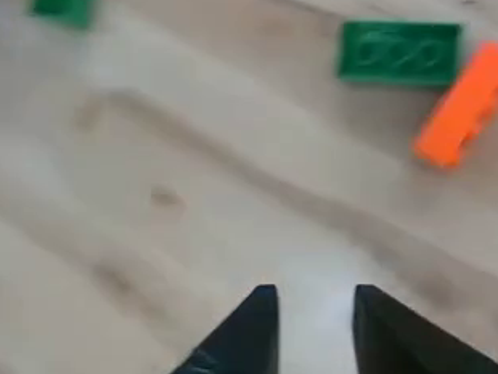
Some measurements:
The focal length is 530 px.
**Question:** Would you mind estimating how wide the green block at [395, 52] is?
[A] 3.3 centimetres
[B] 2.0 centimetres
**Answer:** [A] 3.3 centimetres

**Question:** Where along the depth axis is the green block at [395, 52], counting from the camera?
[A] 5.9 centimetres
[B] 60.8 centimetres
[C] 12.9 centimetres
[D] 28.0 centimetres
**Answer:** [D] 28.0 centimetres

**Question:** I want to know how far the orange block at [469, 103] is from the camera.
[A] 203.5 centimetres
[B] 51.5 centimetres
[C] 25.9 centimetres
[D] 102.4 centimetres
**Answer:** [C] 25.9 centimetres

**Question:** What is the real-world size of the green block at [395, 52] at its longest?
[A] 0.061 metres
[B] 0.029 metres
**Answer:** [A] 0.061 metres

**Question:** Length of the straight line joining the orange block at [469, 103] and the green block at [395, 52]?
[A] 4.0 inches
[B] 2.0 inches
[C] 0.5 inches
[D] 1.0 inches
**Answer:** [B] 2.0 inches

